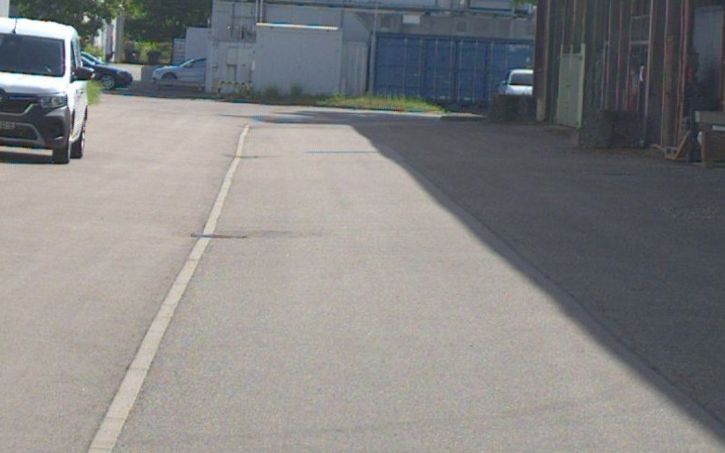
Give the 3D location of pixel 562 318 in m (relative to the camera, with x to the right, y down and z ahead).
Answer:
(1.21, 0.55, 19.39)

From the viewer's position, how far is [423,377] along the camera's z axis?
15.7 metres

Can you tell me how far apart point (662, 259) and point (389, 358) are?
9173mm

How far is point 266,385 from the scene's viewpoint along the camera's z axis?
15.1 m

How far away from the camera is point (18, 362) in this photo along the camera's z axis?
1529 centimetres

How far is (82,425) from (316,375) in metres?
2.55

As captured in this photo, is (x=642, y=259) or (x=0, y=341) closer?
(x=0, y=341)

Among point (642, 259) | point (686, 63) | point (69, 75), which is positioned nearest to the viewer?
point (642, 259)

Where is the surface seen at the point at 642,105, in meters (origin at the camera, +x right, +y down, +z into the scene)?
(5.97, -2.57, 68.12)

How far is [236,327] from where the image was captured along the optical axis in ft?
59.0

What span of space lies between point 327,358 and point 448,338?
4.87ft

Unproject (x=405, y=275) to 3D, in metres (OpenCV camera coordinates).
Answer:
(0.31, 0.35, 22.86)

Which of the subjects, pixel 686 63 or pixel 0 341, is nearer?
pixel 0 341

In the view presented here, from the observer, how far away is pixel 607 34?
7601cm

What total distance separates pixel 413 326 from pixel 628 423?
4783 mm

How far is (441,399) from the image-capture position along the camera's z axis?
573 inches

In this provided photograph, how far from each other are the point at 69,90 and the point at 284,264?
16.0 meters

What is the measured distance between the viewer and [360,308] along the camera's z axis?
1967 centimetres

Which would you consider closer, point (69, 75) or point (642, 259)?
point (642, 259)

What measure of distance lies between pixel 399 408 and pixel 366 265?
998 centimetres

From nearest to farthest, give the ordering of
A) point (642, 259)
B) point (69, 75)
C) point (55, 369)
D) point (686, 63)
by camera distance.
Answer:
point (55, 369) → point (642, 259) → point (69, 75) → point (686, 63)

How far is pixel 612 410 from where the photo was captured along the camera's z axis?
14276 millimetres

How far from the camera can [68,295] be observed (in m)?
19.3
